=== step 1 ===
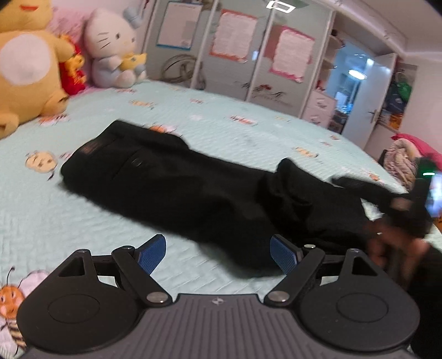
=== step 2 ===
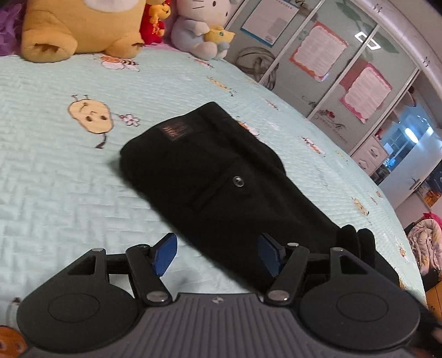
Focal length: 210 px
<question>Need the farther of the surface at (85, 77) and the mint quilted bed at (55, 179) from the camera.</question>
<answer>surface at (85, 77)</answer>
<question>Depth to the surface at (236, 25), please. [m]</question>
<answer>1.7</answer>
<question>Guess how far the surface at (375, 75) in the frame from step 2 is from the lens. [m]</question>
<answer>1.5</answer>
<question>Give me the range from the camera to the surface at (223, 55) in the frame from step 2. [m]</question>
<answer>1.1</answer>
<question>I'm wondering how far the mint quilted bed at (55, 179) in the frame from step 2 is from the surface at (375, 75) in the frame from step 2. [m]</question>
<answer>2.6</answer>
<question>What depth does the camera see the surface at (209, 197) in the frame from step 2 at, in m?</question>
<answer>0.2</answer>
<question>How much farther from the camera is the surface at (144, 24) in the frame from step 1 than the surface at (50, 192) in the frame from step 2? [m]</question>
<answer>1.5</answer>
